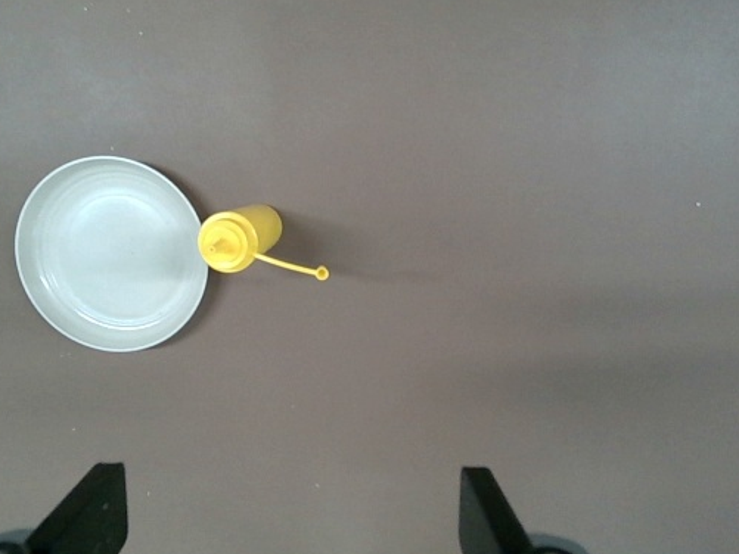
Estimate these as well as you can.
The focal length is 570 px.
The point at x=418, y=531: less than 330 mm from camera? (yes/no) no
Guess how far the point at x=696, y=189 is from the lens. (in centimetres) About 56.8 cm from the camera.
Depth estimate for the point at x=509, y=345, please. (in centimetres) Approximately 59.7 cm.
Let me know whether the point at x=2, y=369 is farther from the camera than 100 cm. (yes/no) no
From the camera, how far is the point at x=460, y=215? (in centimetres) It's about 57.1 cm away.
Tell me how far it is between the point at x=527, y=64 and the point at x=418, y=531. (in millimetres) Looks like 502 mm.
